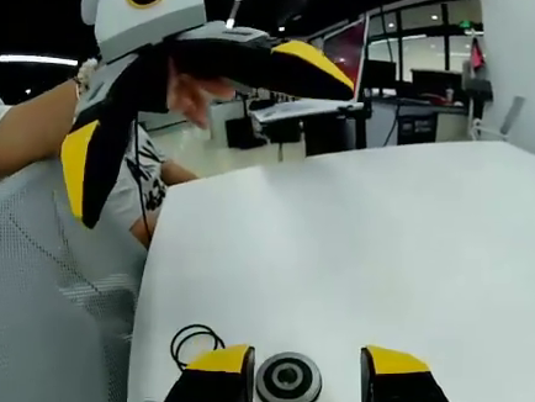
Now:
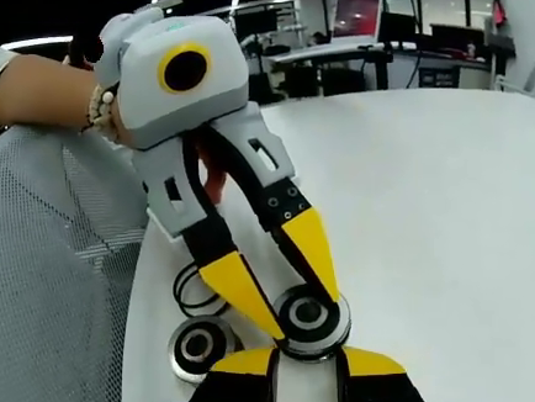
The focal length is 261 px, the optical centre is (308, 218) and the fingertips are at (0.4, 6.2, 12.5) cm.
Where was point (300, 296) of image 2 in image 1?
[281, 362]
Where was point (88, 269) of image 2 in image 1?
[87, 322]
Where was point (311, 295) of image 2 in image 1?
[290, 361]
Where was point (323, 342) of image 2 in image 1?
[299, 399]
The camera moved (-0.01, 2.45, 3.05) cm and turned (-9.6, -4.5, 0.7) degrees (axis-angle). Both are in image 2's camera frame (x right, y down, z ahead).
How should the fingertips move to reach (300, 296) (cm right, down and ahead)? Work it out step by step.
Match in image 1: (281, 362)
Lens distortion: too large to triangulate
Depth: about 13.5 cm
Right of the camera: about -0.4 cm
Down from the camera: about 4.2 cm
Offset = (right, down, depth) - fingertips = (-0.4, 4.2, 13.5) - (0.4, 6.2, 12.5) = (-0.8, -2.0, 1.0) cm
Would the fingertips close on that exact spot? no
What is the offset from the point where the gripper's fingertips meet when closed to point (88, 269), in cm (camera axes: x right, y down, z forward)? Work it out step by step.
Match in image 1: (87, 322)
Lens distortion: too large to triangulate
Depth: about 17.6 cm
Right of the camera: about -20.5 cm
Down from the camera: about 4.8 cm
Offset = (right, down, depth) - fingertips = (-20.5, 4.8, 17.6) - (0.4, 6.2, 12.5) = (-20.9, -1.4, 5.1) cm
Would the fingertips close on that exact spot? no
